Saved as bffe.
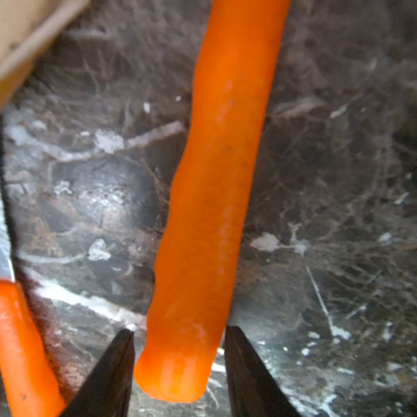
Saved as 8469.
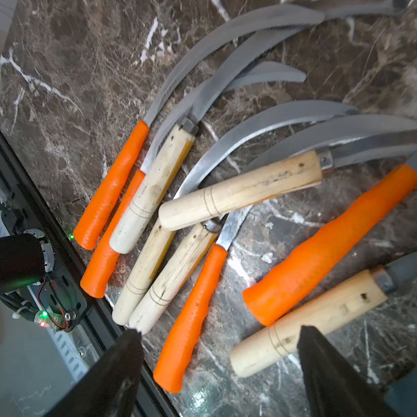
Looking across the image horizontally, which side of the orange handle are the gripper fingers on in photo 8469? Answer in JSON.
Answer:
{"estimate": "left"}
